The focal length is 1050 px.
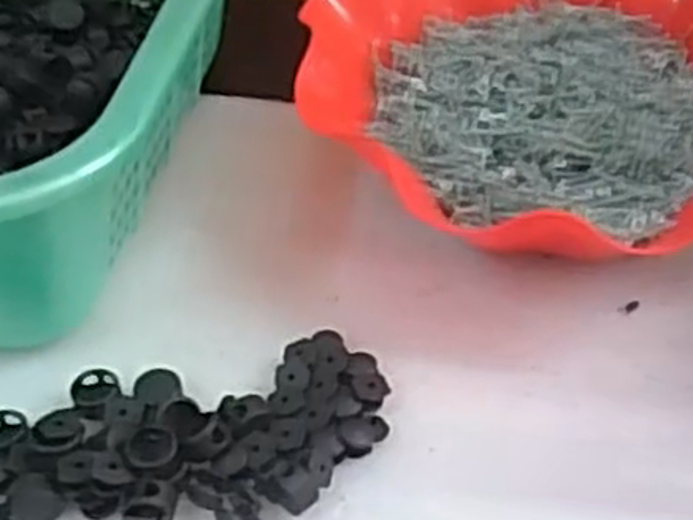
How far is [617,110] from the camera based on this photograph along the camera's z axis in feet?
1.54

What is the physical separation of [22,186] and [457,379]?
172 mm

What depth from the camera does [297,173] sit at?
1.630 ft

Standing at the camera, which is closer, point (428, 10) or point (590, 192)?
point (590, 192)

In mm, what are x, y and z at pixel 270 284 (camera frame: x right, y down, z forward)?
(-31, 10, 446)

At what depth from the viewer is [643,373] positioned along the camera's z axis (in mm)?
407

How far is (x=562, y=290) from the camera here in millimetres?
438

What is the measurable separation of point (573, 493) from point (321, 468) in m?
0.09

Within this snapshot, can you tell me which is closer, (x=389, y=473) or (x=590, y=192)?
(x=389, y=473)

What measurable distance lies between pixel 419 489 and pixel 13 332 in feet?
0.53

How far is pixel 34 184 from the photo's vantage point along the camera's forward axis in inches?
13.21

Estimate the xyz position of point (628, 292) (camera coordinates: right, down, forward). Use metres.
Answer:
(0.120, 0.014, 0.436)

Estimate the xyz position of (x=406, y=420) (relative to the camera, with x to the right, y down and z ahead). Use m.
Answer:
(0.023, 0.060, 0.391)

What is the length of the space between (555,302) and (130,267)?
0.583 feet

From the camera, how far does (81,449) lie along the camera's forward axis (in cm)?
36.4

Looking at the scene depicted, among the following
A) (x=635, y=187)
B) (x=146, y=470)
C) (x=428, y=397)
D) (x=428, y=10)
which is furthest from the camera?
(x=428, y=10)

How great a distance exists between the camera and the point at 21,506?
0.36 m

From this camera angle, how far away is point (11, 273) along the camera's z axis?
382 millimetres

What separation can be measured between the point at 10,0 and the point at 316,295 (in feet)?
0.86

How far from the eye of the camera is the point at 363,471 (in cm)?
37.6

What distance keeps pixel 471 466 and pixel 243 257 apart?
142 mm

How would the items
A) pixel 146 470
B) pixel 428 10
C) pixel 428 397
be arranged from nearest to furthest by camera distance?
pixel 146 470
pixel 428 397
pixel 428 10

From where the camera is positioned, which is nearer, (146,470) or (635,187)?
(146,470)
